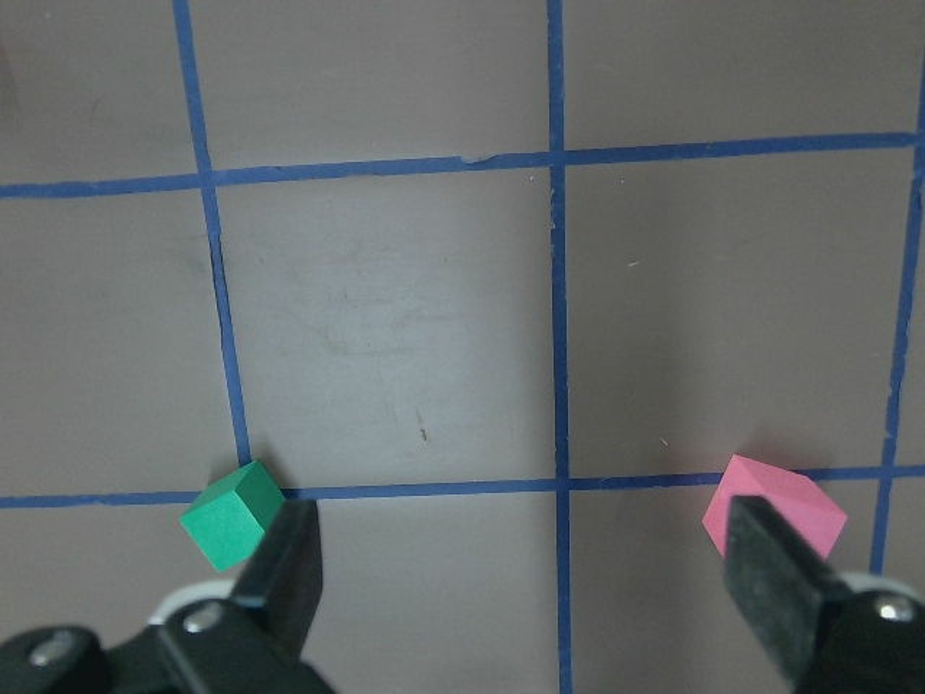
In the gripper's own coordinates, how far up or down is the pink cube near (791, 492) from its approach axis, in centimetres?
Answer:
12.0 centimetres down
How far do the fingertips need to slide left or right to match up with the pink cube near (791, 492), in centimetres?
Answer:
19.6 centimetres to the right
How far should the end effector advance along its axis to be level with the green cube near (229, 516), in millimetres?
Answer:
277 millimetres
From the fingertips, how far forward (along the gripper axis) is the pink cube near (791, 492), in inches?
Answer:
11.1 inches
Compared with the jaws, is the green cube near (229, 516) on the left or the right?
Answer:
left
